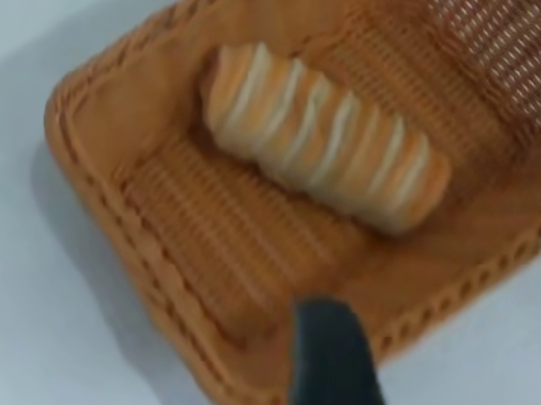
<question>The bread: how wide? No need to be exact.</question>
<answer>2 inches</answer>
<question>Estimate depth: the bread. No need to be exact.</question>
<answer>18 inches</answer>
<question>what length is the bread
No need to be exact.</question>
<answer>5 inches</answer>
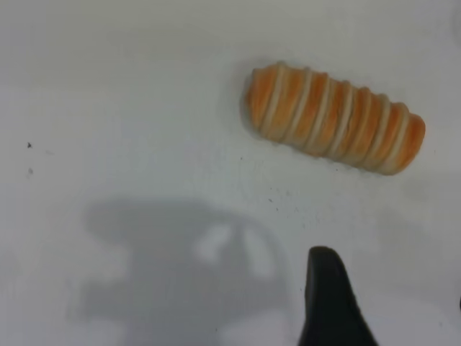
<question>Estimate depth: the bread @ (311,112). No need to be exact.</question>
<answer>12 inches</answer>
